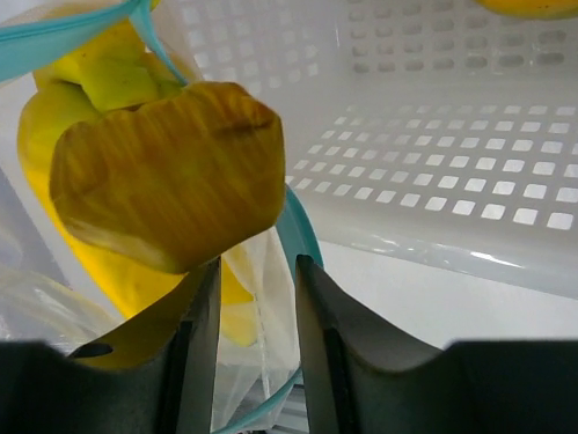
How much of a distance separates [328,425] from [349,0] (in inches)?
8.97

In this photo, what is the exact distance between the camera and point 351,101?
261mm

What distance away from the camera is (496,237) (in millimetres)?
157

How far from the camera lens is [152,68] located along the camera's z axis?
0.433 ft

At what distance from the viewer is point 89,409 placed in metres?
0.045

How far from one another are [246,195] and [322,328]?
36 millimetres

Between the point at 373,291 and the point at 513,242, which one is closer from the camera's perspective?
the point at 513,242

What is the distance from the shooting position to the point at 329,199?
0.651ft

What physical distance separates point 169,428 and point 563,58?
219 mm

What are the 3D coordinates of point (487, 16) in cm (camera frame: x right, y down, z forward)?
(9.2, -9.3, 21.2)

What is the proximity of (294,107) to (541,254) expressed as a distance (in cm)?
14.9

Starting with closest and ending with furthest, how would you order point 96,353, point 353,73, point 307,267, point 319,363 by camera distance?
point 96,353
point 319,363
point 307,267
point 353,73

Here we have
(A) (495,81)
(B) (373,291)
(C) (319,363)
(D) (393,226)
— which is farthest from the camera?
(B) (373,291)

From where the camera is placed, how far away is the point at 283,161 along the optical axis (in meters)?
0.111

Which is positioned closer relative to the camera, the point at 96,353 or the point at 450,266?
the point at 96,353

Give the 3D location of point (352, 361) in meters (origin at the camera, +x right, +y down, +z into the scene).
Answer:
(0.009, 0.021, 0.066)

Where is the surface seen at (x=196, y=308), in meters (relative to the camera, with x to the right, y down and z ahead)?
(-0.020, 0.019, 0.096)

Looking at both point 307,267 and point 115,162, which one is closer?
point 115,162

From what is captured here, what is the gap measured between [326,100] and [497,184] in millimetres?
118

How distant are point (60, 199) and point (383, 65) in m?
0.202

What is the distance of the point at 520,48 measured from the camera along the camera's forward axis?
210mm

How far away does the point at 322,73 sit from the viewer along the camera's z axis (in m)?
0.263

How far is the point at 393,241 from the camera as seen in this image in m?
0.177
